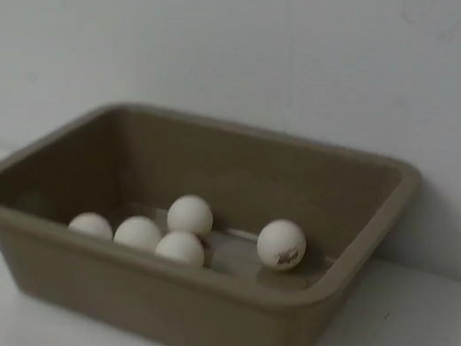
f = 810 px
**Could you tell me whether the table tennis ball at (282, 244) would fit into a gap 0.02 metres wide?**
No

